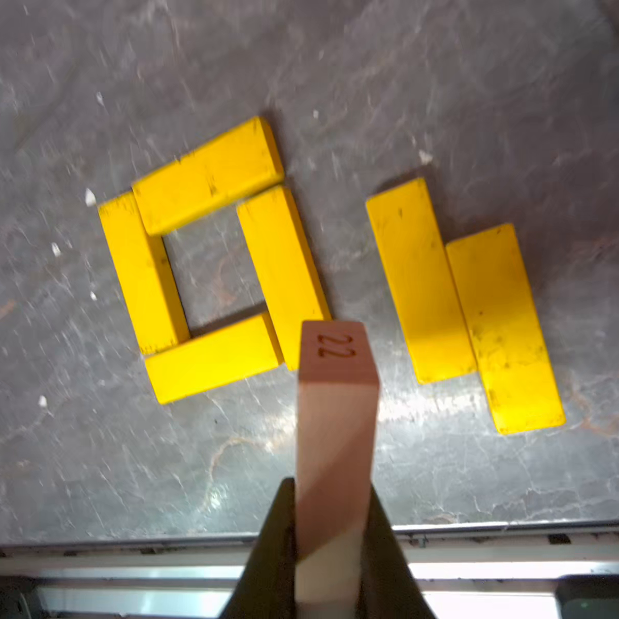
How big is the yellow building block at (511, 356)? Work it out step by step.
Physical span ≈ 9.1 cm
Opposite edges: (478, 233), (531, 430)
Apparent span = sqrt((531 - 478)^2 + (430 - 233)^2) = 204 px
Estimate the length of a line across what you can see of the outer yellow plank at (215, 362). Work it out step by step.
Physical span ≈ 3.0 cm
Opposite edges: (205, 335), (223, 384)
Apparent span = sqrt((223 - 205)^2 + (384 - 335)^2) = 52 px
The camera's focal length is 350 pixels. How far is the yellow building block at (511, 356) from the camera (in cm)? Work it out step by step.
Distance = focal length * physical span / apparent span = 350 * 9.1 / 204 = 15.6 cm
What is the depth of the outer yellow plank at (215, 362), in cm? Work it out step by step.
Distance = focal length * physical span / apparent span = 350 * 3.0 / 52 = 20.2 cm
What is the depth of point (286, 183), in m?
0.198
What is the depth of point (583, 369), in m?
0.170
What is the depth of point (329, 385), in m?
0.062
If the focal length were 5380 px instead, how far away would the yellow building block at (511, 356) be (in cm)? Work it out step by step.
Distance = focal length * physical span / apparent span = 5380 * 9.1 / 204 = 240.0 cm
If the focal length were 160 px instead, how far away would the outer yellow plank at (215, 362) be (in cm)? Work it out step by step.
Distance = focal length * physical span / apparent span = 160 * 3.0 / 52 = 9.2 cm
